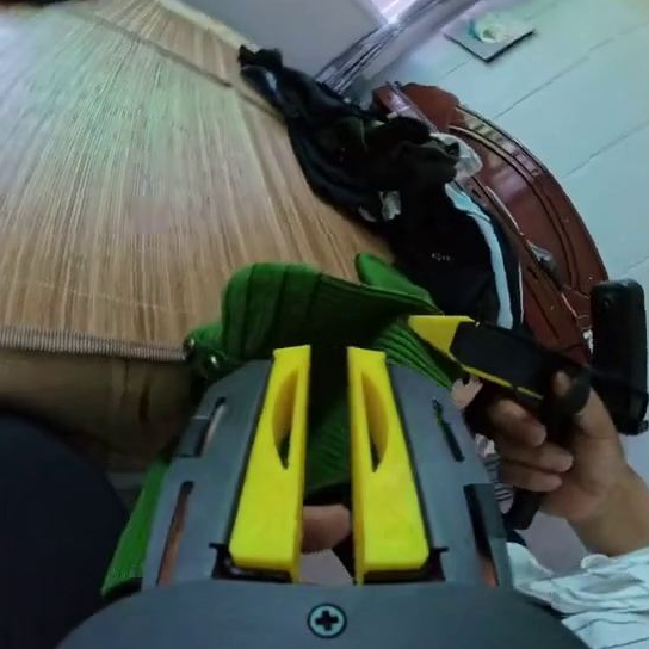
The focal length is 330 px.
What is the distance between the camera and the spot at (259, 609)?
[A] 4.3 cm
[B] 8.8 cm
A
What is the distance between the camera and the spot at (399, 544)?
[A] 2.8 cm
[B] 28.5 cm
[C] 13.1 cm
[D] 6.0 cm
D
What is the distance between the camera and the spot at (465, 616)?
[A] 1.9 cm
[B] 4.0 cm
B
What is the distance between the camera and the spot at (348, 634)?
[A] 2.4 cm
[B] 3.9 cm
B
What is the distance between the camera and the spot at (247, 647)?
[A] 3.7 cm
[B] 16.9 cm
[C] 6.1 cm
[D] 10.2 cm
A
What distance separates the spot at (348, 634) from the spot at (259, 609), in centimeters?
1.6 cm
